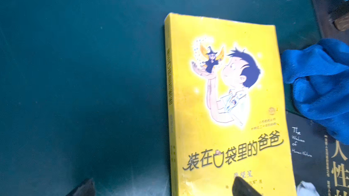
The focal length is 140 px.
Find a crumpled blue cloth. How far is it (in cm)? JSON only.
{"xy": [324, 88], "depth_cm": 19.3}
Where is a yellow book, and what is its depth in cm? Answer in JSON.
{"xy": [225, 105], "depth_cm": 14.8}
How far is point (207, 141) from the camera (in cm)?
13.6
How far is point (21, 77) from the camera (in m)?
0.12
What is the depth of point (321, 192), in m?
0.19
